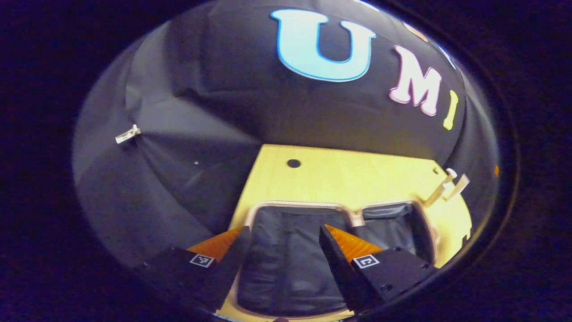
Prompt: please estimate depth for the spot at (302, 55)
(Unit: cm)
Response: I'd estimate 27.7 centimetres.

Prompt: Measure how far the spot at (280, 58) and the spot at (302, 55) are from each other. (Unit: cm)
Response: It comes to 6.0 centimetres.

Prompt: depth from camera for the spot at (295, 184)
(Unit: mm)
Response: Somewhere near 457 millimetres.

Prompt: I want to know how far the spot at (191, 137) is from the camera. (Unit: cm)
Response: The camera is 42.1 centimetres from the spot at (191, 137).

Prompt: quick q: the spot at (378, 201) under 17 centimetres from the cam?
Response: No.

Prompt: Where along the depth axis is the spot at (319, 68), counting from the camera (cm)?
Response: Close to 30.8 centimetres.

